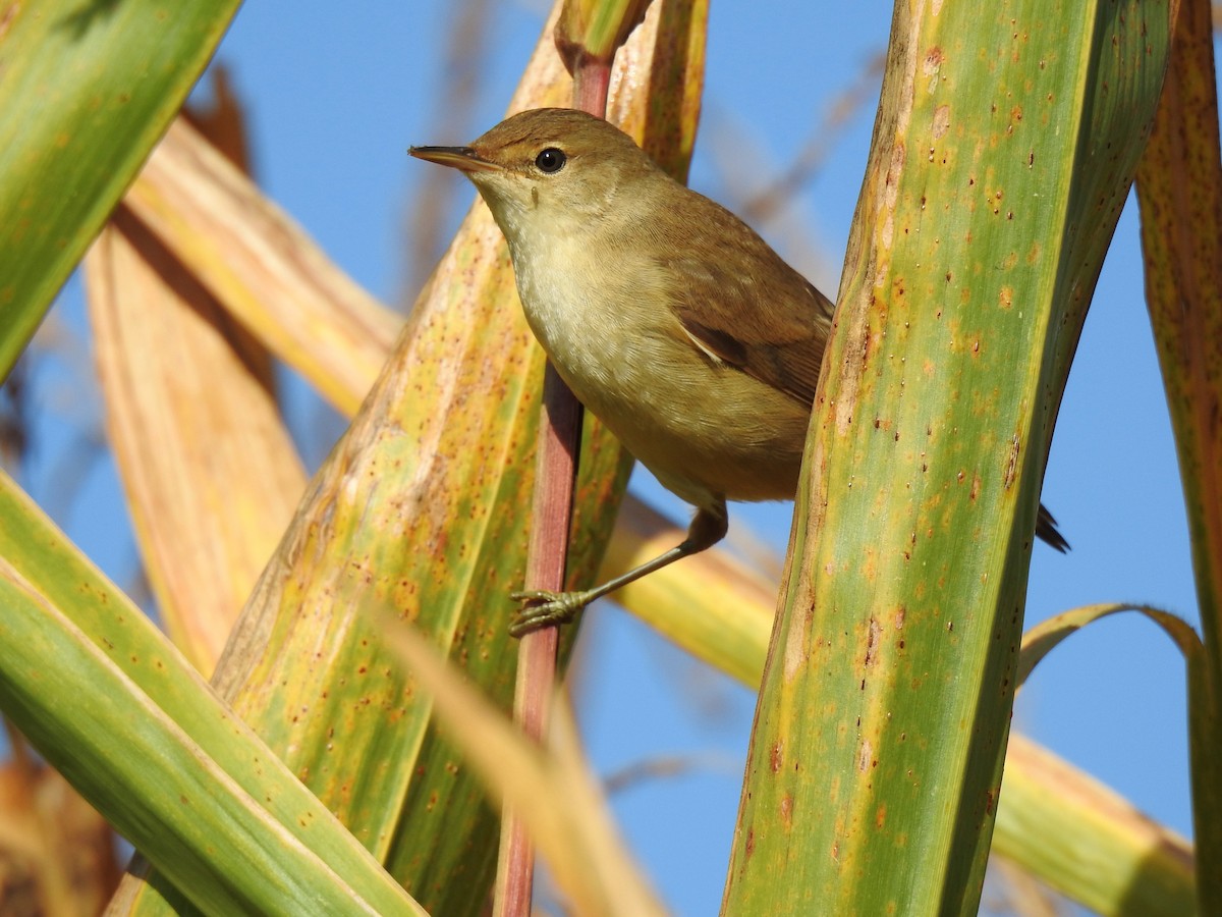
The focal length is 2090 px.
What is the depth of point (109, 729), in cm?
22.2
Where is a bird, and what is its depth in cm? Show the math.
Location: (654, 319)
Opposite edges: (521, 114), (771, 495)
Size in the image = √((771 − 521)² + (495 − 114)²) = 456 px
Actual size ≈ 7.3 cm
Distance from the camera = focal length × actual size / size in the image = 2090 × 7.3 / 456 = 33.5 cm
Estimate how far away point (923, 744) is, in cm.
22.0
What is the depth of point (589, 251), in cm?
33.4
